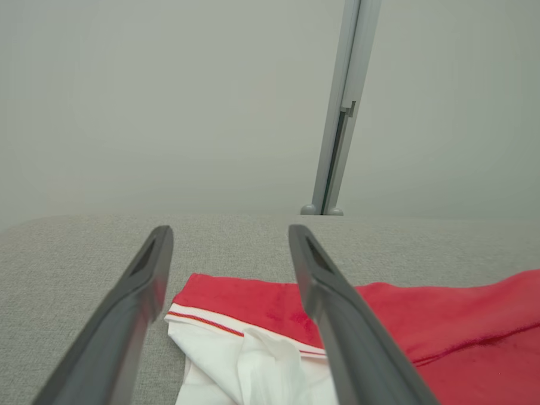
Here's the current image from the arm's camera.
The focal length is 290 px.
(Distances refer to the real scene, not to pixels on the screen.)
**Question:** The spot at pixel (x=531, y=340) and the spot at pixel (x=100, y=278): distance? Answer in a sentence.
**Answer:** The actual distance between the spot at pixel (x=531, y=340) and the spot at pixel (x=100, y=278) is close to 0.371 metres.

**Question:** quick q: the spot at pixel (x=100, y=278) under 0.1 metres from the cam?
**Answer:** no

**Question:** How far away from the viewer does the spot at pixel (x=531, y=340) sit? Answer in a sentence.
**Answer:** The spot at pixel (x=531, y=340) appears at a camera distance of 0.224 metres.

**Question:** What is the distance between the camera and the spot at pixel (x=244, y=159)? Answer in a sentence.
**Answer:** Relative to the camera, the spot at pixel (x=244, y=159) sits at a depth of 0.716 metres.

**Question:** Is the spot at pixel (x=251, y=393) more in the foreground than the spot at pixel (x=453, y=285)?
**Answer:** yes

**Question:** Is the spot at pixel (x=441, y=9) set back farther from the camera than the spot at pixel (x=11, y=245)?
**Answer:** yes

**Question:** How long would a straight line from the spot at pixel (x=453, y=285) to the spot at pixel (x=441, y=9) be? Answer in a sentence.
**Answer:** The estimated distance from the spot at pixel (x=441, y=9) to the spot at pixel (x=453, y=285) is 0.573 metres.

